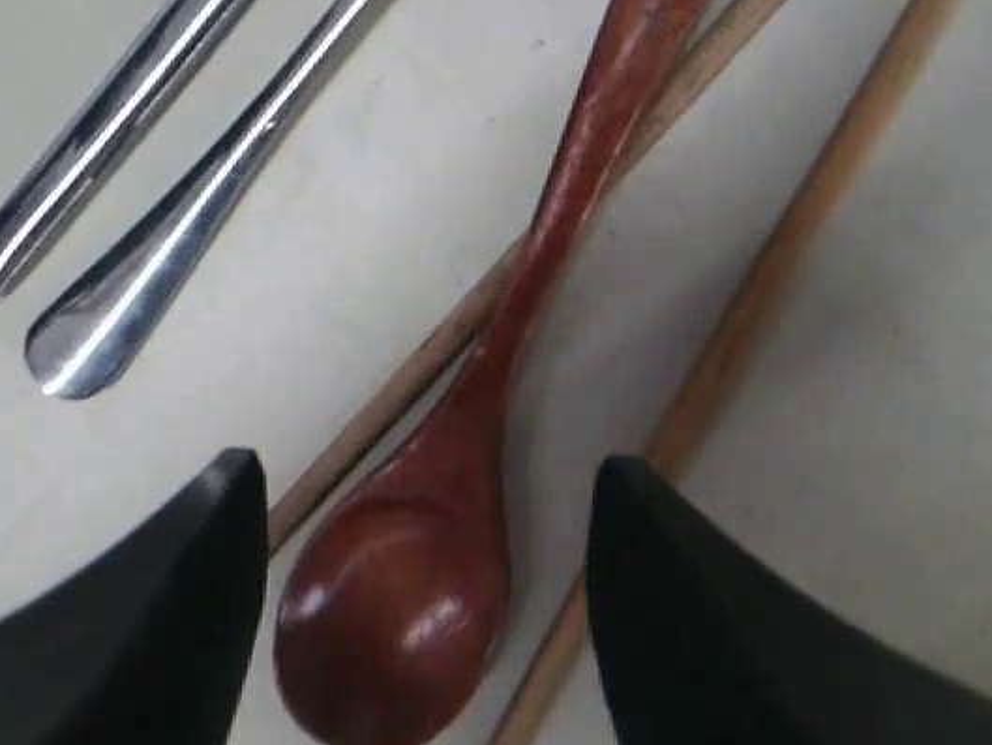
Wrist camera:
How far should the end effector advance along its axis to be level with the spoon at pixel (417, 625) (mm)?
Around 30 mm.

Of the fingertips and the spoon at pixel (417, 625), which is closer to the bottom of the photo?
The spoon at pixel (417, 625).

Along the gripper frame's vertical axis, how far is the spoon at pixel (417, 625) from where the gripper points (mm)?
Down: 38 mm.

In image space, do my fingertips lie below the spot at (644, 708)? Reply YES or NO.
NO.

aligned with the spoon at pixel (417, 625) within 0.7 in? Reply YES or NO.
NO.

